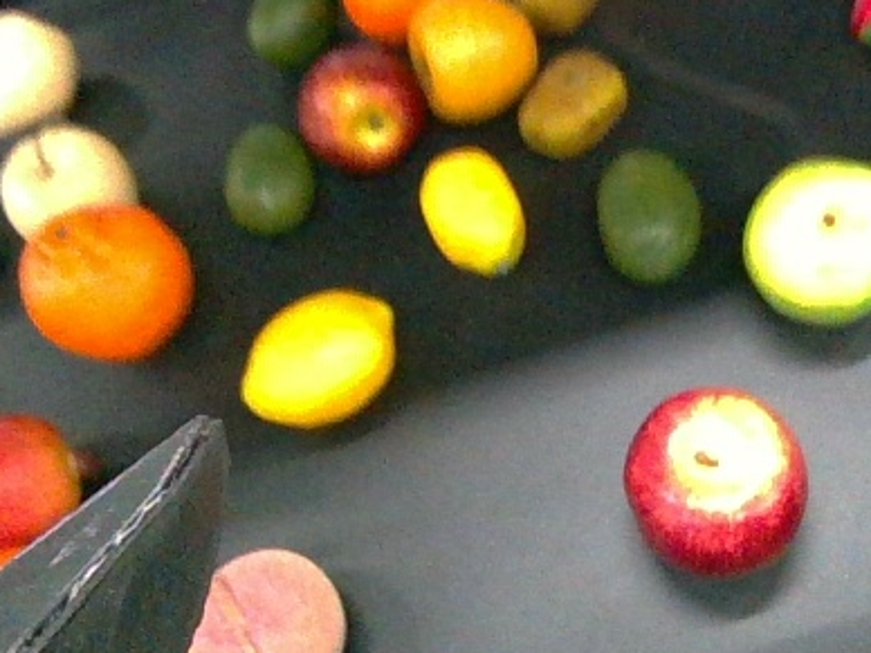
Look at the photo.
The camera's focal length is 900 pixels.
### Across, is the lemon bigger than 120 millimeters? Reply YES or NO.
NO.

### The lemon: how long? I need it in millimetres. Number only.
88

### Which is closer to where the photo was taken from, the lemon or the peach?
peach

### What's the camera's distance to the red apple? I need it in millimetres. Number only.
408

